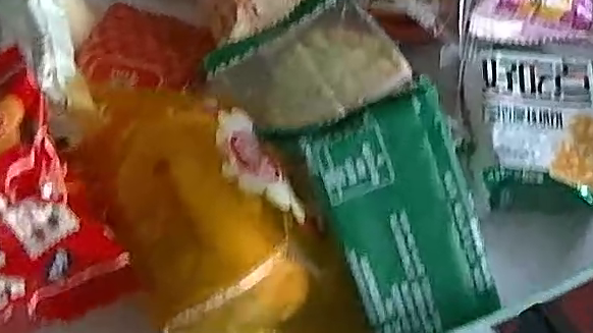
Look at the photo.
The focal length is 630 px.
[request] Tell me if the green packet at (382, 172) would slide into a 2 centimetres opening without touching the sides.
[reply] No.
